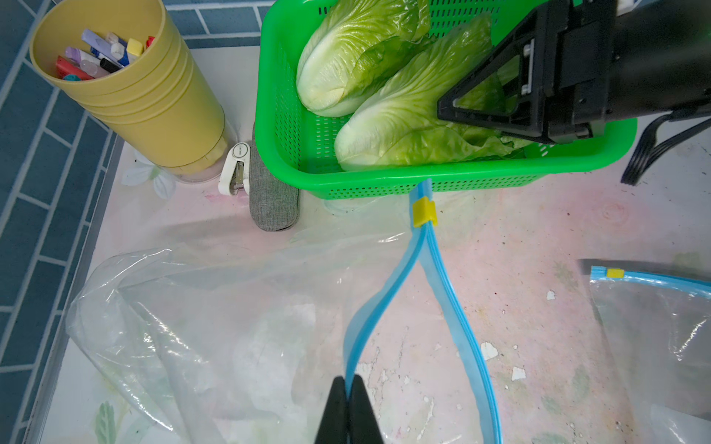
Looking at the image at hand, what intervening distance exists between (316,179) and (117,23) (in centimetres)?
25.3

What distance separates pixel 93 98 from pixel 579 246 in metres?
0.52

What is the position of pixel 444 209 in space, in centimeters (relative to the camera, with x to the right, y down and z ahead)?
(12.5, -3.4, 32.2)

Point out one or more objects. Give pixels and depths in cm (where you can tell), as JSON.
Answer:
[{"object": "cabbage", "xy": [400, 126], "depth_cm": 23.5}, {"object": "basket", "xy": [384, 179], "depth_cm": 24.0}, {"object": "bag", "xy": [200, 331]}]

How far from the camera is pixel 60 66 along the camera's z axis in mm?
219

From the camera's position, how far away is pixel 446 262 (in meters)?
0.30

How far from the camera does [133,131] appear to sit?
9.65 inches

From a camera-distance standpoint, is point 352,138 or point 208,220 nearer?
point 352,138

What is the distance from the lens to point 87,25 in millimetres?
241

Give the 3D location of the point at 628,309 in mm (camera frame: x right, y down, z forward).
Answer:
(311, 74, 275)

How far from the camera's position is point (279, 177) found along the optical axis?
0.780 ft

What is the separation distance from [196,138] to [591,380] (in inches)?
19.62

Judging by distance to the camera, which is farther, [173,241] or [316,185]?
[173,241]

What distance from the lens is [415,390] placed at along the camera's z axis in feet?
0.87

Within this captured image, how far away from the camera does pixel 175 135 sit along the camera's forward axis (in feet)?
0.87

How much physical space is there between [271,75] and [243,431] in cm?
35.7

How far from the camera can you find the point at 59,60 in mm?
219

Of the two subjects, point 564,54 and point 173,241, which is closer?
point 564,54
